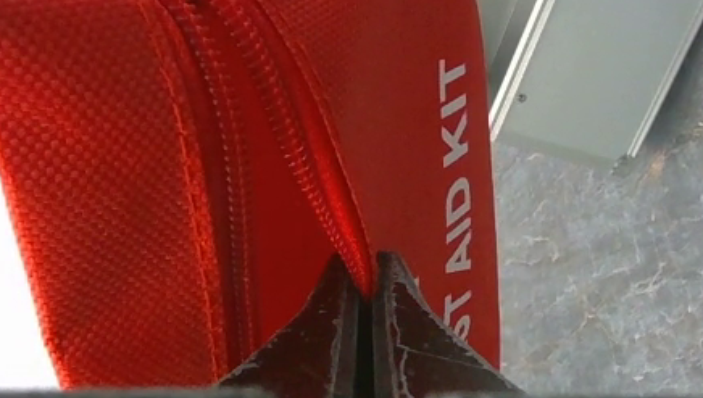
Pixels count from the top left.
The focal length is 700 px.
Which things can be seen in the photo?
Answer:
The photo shows a red fabric first aid kit, dark gripper fingers, a pale grey panel and a mottled grey surface.
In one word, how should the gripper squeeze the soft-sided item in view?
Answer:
Gently
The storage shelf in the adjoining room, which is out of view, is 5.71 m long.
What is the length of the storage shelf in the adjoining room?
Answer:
The storage shelf in the adjoining room is 5.71 m long.
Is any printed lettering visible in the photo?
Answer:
Yes, printed lettering is visible.
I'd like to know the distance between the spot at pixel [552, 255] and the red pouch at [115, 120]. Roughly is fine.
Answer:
approx 59 centimeters
